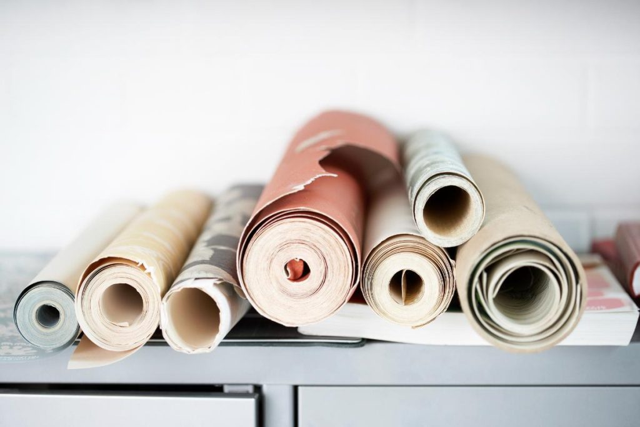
[request] What distance separates the spot at (526, 152) from the camera?
[reply] 917 mm
[request] 310 mm: is the terracotta colored paper at (315, 219) farther than that from the camera? Yes or no?
[reply] yes
[request] distance from the terracotta colored paper at (315, 219) to the spot at (625, 15)?
[reply] 422 mm
[request] Compare the depth of the spot at (355, 33) and the spot at (349, 329); which is closer to the camera?
[reply] the spot at (349, 329)
[request] Tell me the distance between the spot at (349, 329) and the spot at (355, 33).
[reply] 324 mm
[request] How far off is the spot at (625, 15) from whoever took this picture?
[reply] 880 mm
